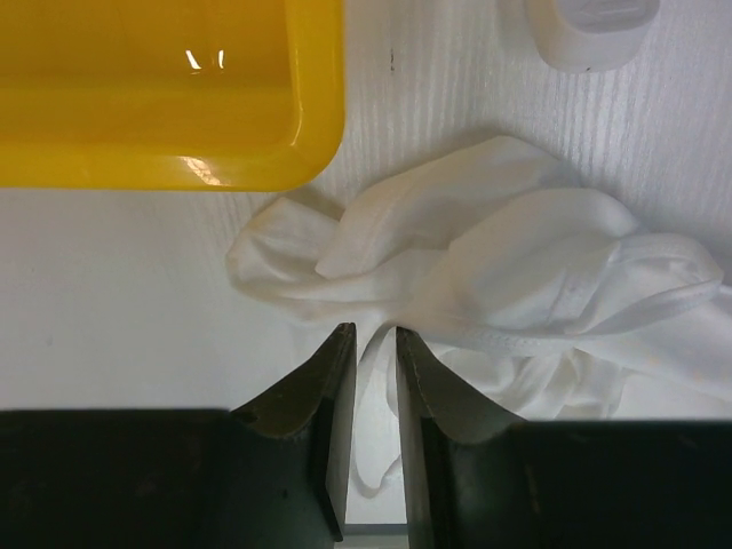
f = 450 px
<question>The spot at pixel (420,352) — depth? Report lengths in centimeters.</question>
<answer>11.4 cm</answer>
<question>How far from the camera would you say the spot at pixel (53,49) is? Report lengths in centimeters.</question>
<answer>15.0 cm</answer>
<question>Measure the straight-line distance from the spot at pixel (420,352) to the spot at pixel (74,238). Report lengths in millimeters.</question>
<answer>164 mm</answer>
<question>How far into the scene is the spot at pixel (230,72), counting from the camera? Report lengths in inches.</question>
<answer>6.0 in</answer>
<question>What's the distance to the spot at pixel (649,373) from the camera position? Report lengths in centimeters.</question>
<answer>16.6 cm</answer>
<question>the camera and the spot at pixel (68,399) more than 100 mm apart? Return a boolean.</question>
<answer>True</answer>
